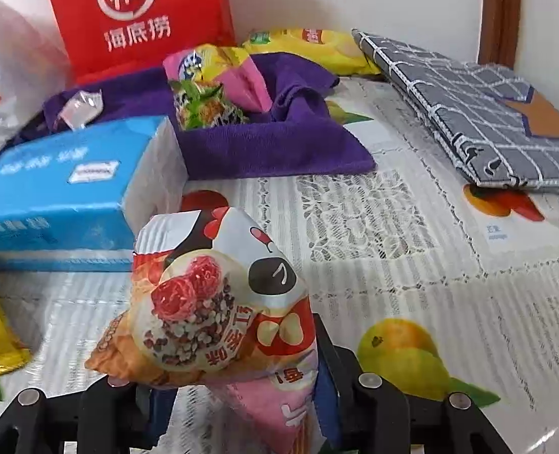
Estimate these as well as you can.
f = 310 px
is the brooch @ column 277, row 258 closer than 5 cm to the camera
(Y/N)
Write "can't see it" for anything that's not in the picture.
can't see it
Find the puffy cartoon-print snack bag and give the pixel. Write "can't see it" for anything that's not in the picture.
column 218, row 302
